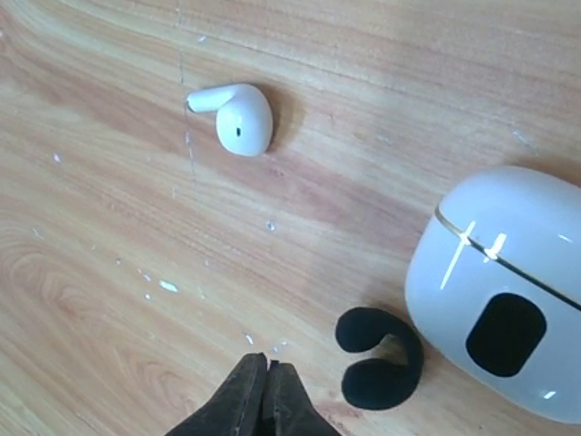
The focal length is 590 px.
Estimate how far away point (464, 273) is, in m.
0.119
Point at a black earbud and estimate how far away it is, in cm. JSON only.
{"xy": [380, 383], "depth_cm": 15.5}
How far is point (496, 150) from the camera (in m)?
0.131
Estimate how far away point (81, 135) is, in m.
0.213
